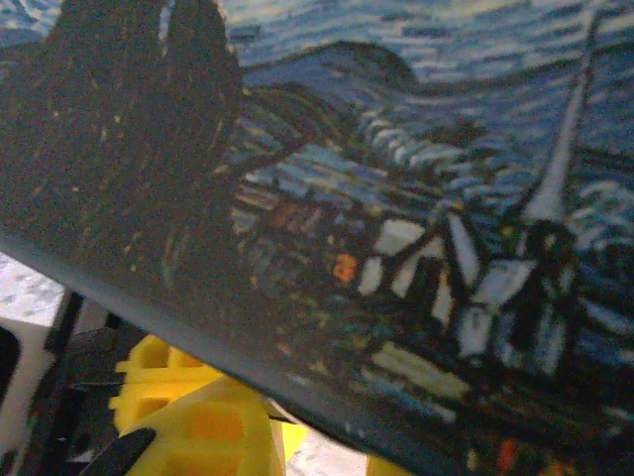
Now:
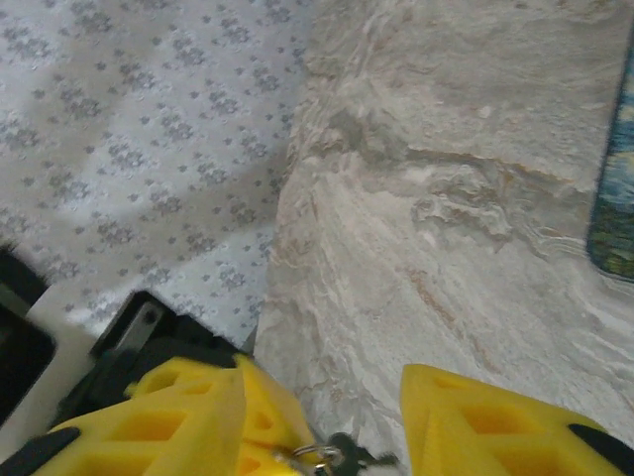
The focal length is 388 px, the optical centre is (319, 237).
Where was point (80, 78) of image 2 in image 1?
out of view
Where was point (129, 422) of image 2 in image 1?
on the gripper
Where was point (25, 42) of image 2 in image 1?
out of view
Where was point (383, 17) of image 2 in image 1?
out of view
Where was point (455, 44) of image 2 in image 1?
out of view
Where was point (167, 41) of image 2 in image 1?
out of view
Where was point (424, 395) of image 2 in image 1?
on the gripper
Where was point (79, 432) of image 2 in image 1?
on the gripper
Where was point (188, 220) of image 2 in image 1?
out of view
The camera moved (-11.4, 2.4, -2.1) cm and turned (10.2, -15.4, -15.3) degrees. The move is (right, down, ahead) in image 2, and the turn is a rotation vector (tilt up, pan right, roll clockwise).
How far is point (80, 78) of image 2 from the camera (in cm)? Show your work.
Match in image 1: out of view, so can't triangulate
Depth by eye ≈ 51.7 cm
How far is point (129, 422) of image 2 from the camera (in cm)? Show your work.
Match in image 1: it moves with the camera, so can't triangulate
Depth by eye ≈ 6.9 cm
